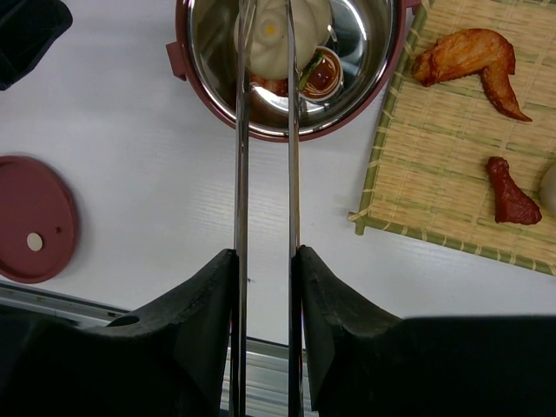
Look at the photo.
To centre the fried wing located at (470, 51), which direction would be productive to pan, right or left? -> right
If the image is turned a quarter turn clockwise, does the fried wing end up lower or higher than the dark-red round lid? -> lower
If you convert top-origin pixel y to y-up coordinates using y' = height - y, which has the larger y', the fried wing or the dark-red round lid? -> the fried wing
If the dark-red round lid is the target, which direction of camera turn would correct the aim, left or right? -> left
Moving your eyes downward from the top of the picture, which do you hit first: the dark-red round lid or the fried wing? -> the fried wing
